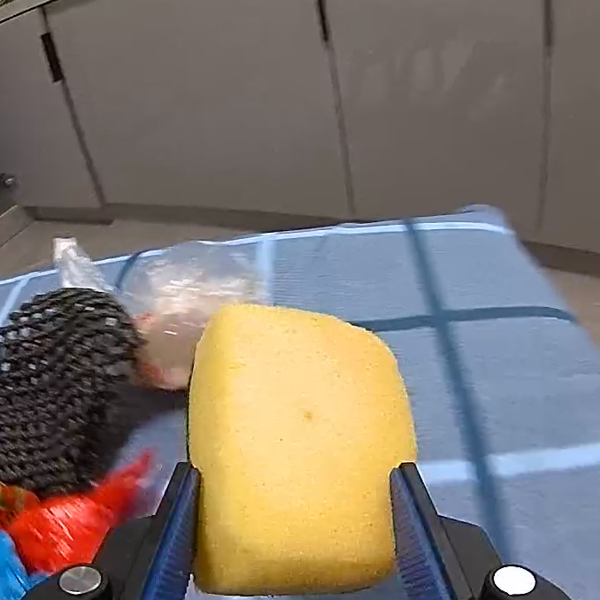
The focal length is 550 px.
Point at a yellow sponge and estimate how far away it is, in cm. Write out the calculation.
Position in the image: (301, 419)
Edge pixels: (189, 449), (415, 449)
Size in the image = 415 - 189 = 226 px
Actual size ≈ 5.4 cm
Distance from the camera = focal length × actual size / size in the image = 550 × 5.4 / 226 = 13.1 cm
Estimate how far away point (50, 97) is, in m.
1.392
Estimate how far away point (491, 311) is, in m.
0.308
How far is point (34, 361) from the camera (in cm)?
26.7
